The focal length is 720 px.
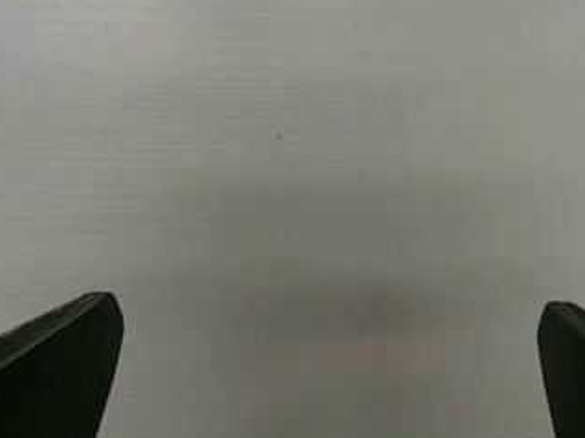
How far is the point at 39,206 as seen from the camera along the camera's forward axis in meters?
0.257

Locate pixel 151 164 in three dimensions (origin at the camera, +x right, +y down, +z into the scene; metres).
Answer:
(-0.049, -0.019, 0.256)

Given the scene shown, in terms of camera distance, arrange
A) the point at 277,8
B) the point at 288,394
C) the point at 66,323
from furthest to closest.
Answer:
the point at 288,394 > the point at 277,8 > the point at 66,323

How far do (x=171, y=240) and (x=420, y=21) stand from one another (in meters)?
0.118

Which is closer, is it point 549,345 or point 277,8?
point 549,345

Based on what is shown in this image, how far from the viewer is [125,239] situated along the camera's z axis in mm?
264

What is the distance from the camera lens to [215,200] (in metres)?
0.261

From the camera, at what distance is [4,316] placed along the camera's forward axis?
26.8 cm

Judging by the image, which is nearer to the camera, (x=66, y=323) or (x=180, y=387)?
(x=66, y=323)

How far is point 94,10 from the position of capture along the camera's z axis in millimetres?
238

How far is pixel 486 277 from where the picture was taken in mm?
283

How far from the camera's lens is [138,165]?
25.6cm

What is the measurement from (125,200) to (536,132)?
0.153 m

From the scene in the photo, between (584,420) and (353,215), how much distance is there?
0.159m

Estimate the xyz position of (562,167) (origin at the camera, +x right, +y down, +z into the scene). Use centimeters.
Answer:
(10.5, -2.0, 27.1)

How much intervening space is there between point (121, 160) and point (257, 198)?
49 millimetres

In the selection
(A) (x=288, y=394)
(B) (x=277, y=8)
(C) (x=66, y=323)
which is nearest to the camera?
(C) (x=66, y=323)

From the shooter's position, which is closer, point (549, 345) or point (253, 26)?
point (549, 345)

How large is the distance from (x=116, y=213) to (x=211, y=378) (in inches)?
2.96

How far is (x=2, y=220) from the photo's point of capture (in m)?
0.258

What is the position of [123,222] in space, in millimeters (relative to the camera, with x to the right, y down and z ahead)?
(-59, 1, 261)

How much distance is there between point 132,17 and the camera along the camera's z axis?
24.0 cm

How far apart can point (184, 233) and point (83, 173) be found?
1.58 inches
